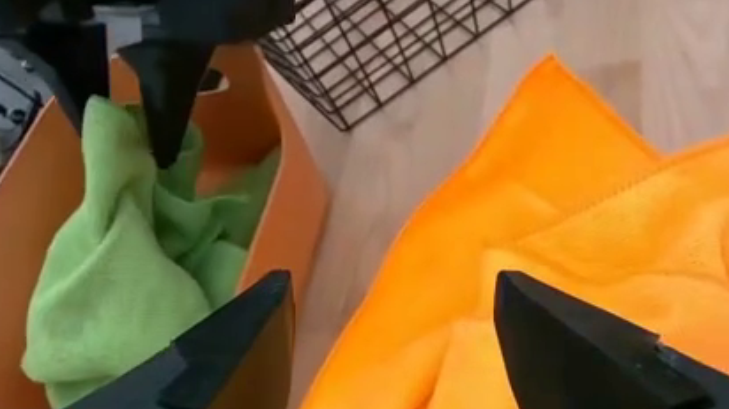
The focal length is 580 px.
To grasp the orange microfiber towel located at x=717, y=239, the jaws have to slide right.
Distance from the fingertips to the green towel located at x=147, y=252: 21.0 centimeters.
The orange microfiber towel located at x=717, y=239 lies at roughly 23.9 centimeters from the camera.
